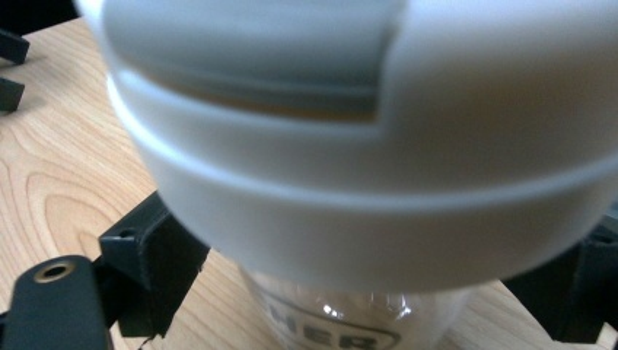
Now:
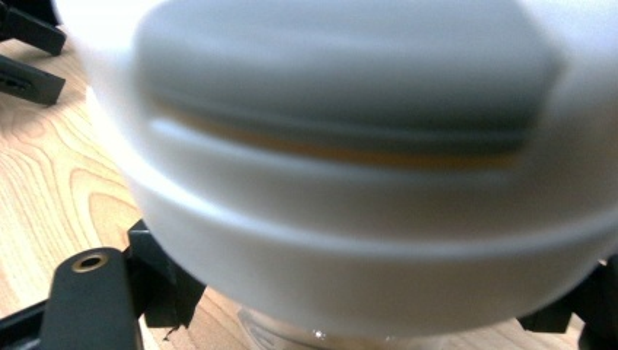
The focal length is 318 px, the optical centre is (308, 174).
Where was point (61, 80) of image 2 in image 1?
[21, 86]
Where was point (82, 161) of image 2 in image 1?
[40, 164]
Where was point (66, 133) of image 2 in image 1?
[25, 138]
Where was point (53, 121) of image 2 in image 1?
[12, 128]
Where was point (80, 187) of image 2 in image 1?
[37, 190]
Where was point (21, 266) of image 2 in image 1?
out of view
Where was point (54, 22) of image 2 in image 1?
[17, 31]
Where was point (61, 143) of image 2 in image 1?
[20, 149]
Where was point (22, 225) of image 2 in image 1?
out of view
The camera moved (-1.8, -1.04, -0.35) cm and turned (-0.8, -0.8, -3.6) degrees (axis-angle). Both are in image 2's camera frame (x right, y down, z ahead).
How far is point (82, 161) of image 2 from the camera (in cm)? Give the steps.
In image 1: (40, 164)
Lens distortion: small
With the camera's turn undone = (40, 164) rotated by (0.8, 0.8, 3.6) degrees = (49, 143)
Parallax in x = 49 - 82 = -33 px
Pixels from centre = 49 - 308 = -259 px
Depth = (focal length * move right - pixels from centre * move ahead) / parallax = (318 * (-1.8) - (-259) * (-0.35)) / (-33) = (-572.4 - 90.65) / (-33) = -663.05 / (-33) = 20.1 cm
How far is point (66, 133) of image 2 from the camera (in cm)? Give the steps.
In image 1: (25, 138)
Lens distortion: small
With the camera's turn undone = (25, 138) rotated by (0.8, 0.8, 3.6) degrees = (35, 117)
Parallax in x = 35 - 66 = -31 px
Pixels from centre = 35 - 308 = -273 px
Depth = (focal length * move right - pixels from centre * move ahead) / parallax = (318 * (-1.8) - (-273) * (-0.35)) / (-31) = (-572.4 - 95.55) / (-31) = -667.95 / (-31) = 21.5 cm
